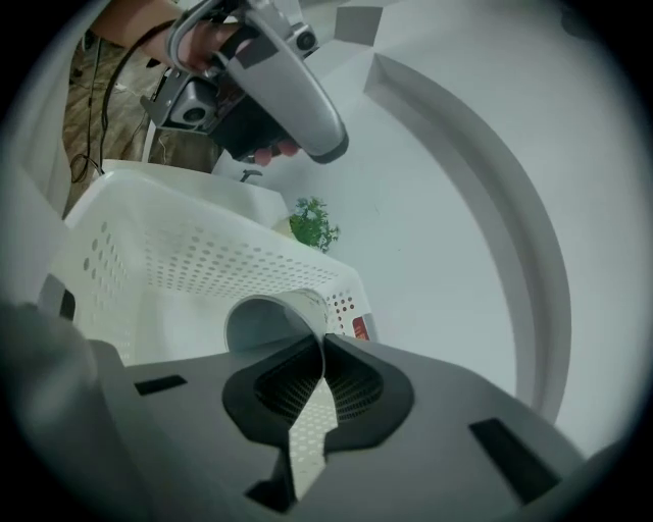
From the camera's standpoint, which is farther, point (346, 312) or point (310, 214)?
point (310, 214)

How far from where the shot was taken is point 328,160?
7.6 cm

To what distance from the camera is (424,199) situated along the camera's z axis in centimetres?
47.4

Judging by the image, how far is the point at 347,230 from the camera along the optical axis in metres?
0.64

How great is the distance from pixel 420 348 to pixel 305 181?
0.92 m

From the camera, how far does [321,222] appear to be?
16.86 inches

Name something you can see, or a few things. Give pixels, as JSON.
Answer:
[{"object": "cup", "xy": [268, 318]}, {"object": "basket", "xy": [172, 255]}]

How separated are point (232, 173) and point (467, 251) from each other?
3.894 feet

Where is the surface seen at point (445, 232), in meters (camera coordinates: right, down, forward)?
(0.407, -0.091, 0.446)

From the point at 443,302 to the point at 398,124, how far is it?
0.73 m

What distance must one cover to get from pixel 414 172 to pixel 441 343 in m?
0.64

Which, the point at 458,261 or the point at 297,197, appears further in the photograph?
the point at 297,197

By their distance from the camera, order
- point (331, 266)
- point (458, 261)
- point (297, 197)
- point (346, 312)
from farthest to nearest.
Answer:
point (297, 197) → point (458, 261) → point (346, 312) → point (331, 266)

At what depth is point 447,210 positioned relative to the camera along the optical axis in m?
0.44

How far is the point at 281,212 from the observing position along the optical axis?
618mm

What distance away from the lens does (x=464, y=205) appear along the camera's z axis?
0.40 metres

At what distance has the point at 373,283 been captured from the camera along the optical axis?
58.6 centimetres

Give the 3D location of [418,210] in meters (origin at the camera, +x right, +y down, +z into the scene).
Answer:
(0.331, -0.176, 0.488)
